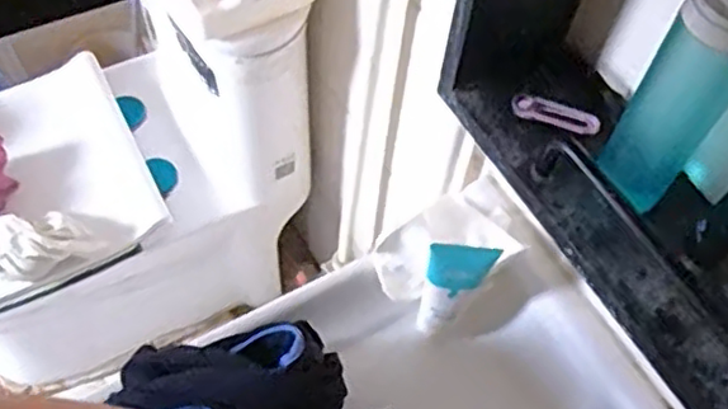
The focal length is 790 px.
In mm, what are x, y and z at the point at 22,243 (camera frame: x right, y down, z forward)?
(-460, 52, 1055)

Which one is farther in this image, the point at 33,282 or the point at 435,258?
the point at 33,282

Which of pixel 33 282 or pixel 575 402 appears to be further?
pixel 33 282

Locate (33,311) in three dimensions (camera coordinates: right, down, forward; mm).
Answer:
(-496, 161, 1176)

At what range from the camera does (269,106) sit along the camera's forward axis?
110.9 centimetres

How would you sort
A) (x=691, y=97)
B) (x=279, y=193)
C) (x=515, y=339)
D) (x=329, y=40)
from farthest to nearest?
(x=279, y=193) → (x=329, y=40) → (x=515, y=339) → (x=691, y=97)

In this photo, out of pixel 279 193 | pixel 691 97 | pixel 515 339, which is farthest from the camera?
pixel 279 193

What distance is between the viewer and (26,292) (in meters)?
1.109

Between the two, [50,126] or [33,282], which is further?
[50,126]

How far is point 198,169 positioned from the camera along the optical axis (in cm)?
122.3

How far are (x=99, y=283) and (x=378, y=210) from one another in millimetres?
455

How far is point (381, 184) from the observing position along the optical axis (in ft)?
3.496

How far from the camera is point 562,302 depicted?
2.386ft

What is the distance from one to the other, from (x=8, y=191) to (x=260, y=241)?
1.309 ft

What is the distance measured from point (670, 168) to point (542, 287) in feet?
0.924

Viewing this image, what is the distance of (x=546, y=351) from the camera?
0.734 metres

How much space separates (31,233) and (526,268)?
2.251 ft

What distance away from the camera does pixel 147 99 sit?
1.311m

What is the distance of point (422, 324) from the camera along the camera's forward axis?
0.776m

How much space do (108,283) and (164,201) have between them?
0.504ft

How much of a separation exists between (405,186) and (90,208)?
50.1cm

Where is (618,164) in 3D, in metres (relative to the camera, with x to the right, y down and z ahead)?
(0.155, -0.024, 0.483)

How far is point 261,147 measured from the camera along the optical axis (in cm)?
114.0
